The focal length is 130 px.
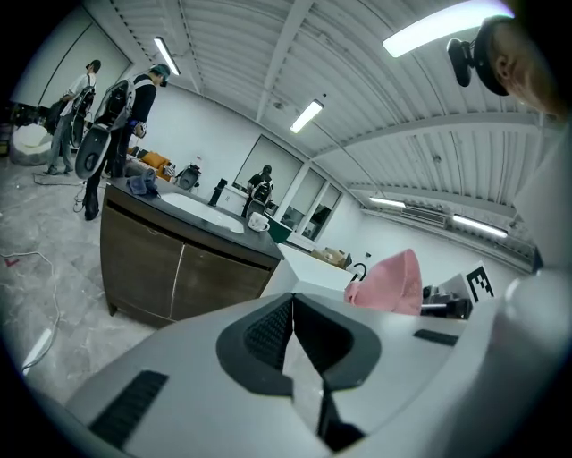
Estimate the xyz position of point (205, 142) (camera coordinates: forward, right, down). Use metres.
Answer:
(2.936, -2.238, -2.294)

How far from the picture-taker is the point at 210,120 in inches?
109.80

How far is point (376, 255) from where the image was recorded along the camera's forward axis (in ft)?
13.51

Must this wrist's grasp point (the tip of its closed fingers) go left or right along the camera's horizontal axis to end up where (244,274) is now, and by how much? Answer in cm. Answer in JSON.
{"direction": "left", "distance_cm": 19.7}

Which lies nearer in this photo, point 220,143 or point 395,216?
point 220,143

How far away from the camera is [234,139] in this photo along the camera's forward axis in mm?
3228

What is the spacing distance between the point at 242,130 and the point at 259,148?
2.409 feet

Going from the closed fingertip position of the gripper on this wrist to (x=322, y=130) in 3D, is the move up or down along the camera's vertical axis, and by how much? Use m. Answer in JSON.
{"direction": "up", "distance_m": 1.965}

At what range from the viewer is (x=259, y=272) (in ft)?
1.87

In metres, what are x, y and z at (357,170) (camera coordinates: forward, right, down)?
(3.372, 1.923, -1.608)

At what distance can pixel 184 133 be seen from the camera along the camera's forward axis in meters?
2.64

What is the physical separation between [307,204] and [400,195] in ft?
9.30

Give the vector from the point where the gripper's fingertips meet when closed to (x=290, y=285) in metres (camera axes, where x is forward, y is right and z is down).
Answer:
(0.855, 0.005, 0.383)

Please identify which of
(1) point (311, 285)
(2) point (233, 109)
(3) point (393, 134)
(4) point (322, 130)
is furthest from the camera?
(2) point (233, 109)

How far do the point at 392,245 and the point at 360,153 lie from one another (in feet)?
10.07

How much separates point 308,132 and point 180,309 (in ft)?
12.50

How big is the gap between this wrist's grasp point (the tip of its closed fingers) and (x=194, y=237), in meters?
0.47

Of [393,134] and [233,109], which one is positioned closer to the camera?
[393,134]

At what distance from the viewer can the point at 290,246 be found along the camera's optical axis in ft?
14.99

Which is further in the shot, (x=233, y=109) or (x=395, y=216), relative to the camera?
(x=395, y=216)

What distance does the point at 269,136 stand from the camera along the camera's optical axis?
139.61 inches

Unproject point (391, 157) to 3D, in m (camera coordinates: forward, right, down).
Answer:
(2.114, 2.059, -1.392)

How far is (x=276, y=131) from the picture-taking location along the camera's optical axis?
3298 mm

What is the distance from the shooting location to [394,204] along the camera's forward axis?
3.01 m

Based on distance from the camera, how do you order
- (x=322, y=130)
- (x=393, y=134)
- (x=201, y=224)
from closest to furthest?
(x=201, y=224), (x=393, y=134), (x=322, y=130)

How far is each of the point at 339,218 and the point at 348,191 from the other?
42.03 inches

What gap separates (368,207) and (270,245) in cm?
534.1
